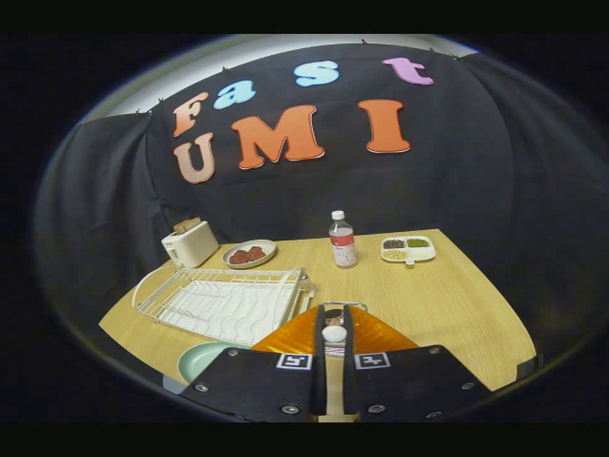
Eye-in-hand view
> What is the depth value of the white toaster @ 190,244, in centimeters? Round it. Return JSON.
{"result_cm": 66}
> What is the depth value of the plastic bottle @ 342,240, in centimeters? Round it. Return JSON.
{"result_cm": 50}
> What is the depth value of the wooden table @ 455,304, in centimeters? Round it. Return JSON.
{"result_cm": 32}
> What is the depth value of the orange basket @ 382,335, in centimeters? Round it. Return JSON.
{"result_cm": 9}
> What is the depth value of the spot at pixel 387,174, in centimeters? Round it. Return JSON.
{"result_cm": 67}
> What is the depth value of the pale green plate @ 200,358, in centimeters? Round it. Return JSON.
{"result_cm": 29}
